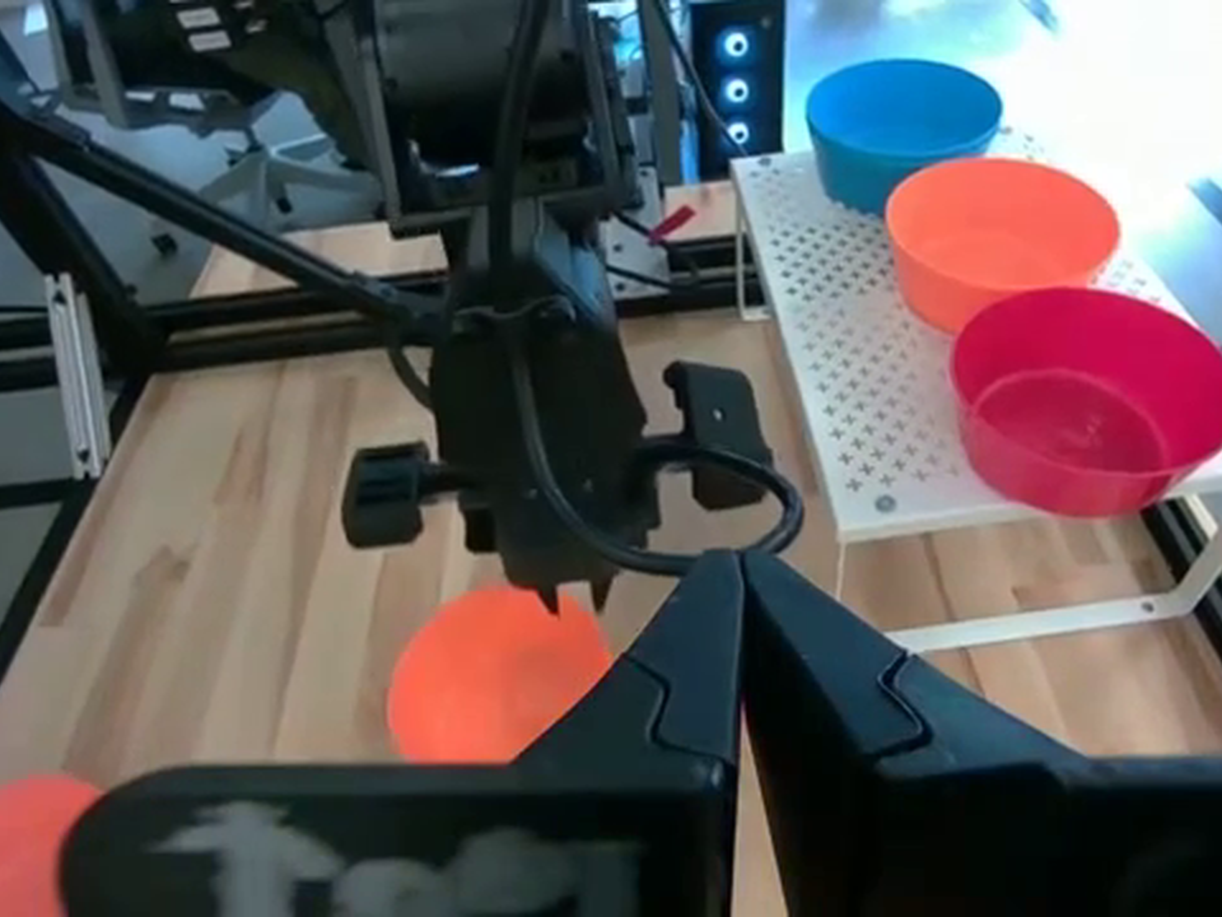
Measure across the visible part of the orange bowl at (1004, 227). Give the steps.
True size ≈ 11.6 cm
Opposite edges: (897, 266), (1096, 194)
Size in pixels = √((1096 - 897)² + (266 - 194)²) = 212 px
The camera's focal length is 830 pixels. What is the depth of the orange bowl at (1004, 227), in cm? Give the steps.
Depth = focal length · true size / size in pixels = 830 · 11.6 / 212 = 45.4 cm
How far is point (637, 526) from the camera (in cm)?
30.3
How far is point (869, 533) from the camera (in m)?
0.374
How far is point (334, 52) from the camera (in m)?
1.553
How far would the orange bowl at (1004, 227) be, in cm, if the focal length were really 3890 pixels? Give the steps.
Depth = focal length · true size / size in pixels = 3890 · 11.6 / 212 = 212.8 cm
